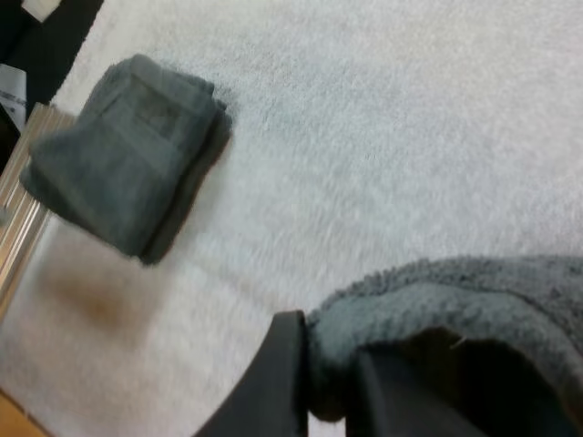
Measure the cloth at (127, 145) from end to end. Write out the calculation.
Actual span ≈ 14.3 cm
Edge pixels: (83, 227), (167, 71)
Span in pixels = √((167 − 83)² + (227 − 71)²) = 177 px
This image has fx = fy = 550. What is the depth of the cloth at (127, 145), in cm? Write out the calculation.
Depth = focal length × actual span / span in pixels = 550 × 14.3 / 177 = 44.4 cm
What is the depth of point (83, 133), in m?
0.49
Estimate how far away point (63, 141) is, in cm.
47.7
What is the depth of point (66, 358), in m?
0.48
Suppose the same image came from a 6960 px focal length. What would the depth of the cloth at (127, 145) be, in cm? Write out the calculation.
Depth = focal length × actual span / span in pixels = 6960 × 14.3 / 177 = 562.3 cm
